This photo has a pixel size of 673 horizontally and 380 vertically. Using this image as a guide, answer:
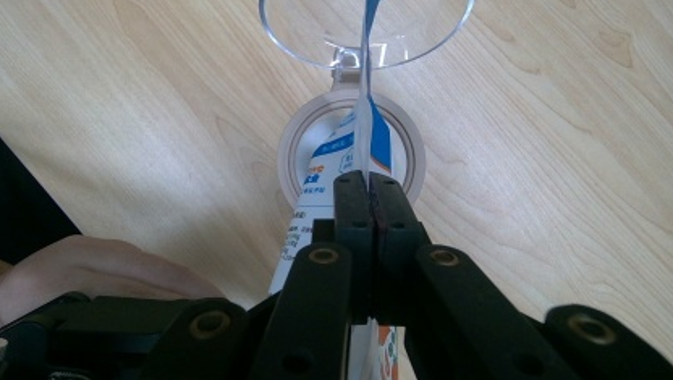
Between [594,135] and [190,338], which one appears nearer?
[190,338]

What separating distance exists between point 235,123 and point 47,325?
0.627 feet

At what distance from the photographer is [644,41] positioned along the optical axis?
28.6 centimetres

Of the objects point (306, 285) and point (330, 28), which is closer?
point (306, 285)

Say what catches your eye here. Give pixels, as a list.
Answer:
- pouch (364,136)

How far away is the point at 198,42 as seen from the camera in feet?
0.904

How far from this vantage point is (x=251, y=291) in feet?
0.904

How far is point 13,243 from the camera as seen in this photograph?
0.279 meters

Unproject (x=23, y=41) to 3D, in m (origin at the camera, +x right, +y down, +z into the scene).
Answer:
(-0.244, -0.116, 0.271)

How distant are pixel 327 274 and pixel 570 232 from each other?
28.8cm

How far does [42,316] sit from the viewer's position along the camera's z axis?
0.378 feet

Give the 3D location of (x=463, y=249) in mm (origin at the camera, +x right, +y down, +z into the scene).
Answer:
(101, 48, 282)

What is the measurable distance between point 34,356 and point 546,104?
34.0 centimetres

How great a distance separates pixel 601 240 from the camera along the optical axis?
28.5 centimetres

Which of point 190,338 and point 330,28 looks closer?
point 190,338

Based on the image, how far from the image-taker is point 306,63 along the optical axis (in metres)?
0.278

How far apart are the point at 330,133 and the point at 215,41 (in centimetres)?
15.3

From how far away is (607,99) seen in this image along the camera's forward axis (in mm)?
286
